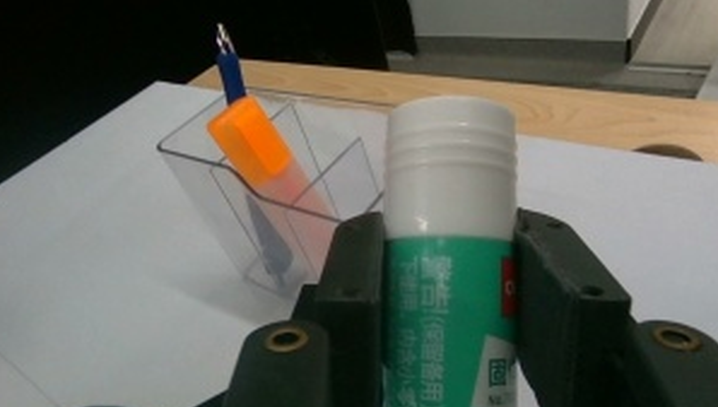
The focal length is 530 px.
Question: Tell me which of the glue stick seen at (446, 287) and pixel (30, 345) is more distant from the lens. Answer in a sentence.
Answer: Pixel (30, 345) is deeper.

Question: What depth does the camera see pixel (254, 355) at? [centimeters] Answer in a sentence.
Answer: The camera is 6.8 cm from pixel (254, 355).

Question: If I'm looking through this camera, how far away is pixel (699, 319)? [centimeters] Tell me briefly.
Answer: Estimated at 22.1 cm.

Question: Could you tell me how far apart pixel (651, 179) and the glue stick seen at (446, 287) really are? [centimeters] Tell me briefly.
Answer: Around 26.4 cm.

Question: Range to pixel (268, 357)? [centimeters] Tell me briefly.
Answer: Roughly 6.7 cm from the viewpoint.

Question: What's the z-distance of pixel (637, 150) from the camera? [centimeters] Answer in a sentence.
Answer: It's 35.0 cm away.

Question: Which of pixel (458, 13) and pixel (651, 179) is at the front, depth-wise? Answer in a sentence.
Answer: That would be pixel (651, 179).

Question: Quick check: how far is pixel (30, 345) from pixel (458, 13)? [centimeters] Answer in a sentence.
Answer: I'd say 169.2 cm.

